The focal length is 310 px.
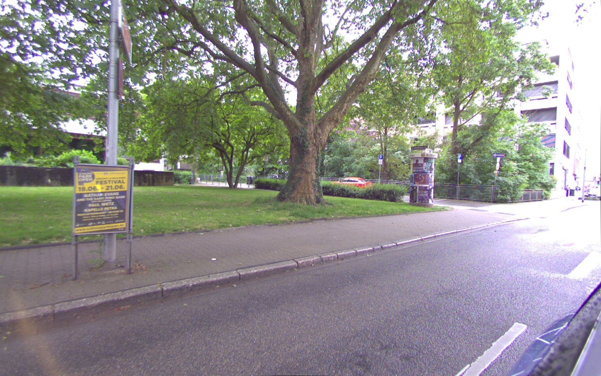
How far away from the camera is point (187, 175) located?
3353cm

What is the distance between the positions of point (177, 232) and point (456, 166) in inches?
955

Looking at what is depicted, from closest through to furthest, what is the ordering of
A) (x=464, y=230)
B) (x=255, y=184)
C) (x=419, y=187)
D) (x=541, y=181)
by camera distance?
(x=464, y=230)
(x=419, y=187)
(x=255, y=184)
(x=541, y=181)

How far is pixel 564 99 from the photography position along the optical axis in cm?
3703

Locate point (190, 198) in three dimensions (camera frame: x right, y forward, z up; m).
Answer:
(-5.02, 14.69, -0.64)

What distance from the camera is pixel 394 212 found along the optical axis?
1294 centimetres

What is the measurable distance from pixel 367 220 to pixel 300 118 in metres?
4.59

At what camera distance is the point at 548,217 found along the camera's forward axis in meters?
15.3

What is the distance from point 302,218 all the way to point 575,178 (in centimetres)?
6198

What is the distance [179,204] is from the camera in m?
11.9

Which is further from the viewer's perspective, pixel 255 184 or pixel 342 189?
pixel 255 184

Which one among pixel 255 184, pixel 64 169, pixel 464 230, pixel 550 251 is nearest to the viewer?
pixel 550 251

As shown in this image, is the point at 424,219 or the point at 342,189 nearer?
the point at 424,219

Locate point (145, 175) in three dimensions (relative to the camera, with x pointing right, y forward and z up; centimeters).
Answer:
(-1233, 2539, 70)

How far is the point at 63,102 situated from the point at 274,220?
9219mm

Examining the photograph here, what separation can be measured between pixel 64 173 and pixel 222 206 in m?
16.4

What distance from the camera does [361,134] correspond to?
116ft

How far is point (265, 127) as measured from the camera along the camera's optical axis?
25.8m

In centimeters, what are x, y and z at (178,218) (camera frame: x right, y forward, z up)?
(-323, 847, -89)

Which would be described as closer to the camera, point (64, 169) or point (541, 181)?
point (64, 169)

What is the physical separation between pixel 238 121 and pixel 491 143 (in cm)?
1988

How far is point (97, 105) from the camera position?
13.7 m

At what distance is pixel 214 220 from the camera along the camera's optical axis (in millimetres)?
8520
